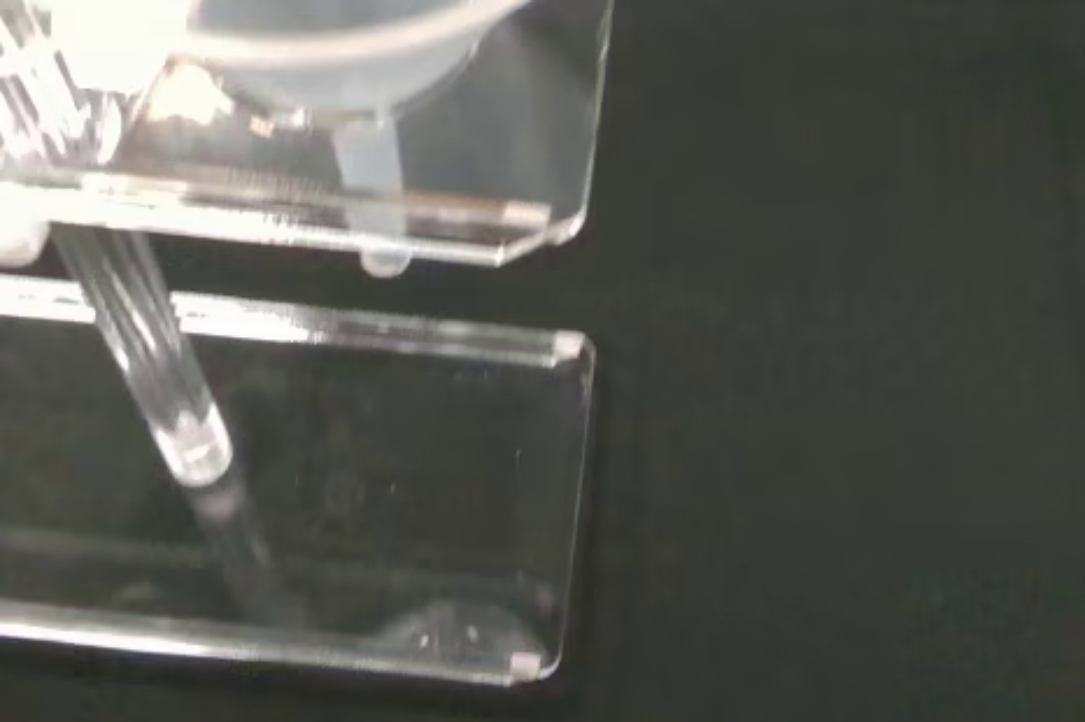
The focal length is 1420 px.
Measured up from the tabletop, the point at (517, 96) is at 19 cm.
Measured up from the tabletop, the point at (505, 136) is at 19 cm.
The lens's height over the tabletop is 35 cm.
